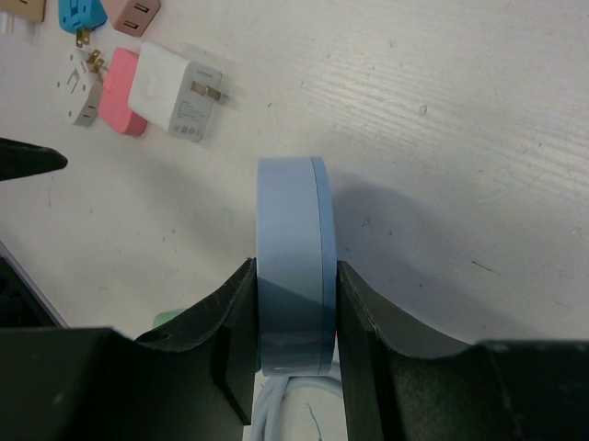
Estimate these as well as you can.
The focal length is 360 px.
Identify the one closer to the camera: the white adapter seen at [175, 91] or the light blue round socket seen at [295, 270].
the light blue round socket
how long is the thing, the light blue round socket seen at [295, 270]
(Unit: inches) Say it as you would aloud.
three inches
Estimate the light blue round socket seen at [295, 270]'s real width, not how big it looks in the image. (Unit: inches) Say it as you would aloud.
one inch
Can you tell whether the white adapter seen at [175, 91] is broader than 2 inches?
yep
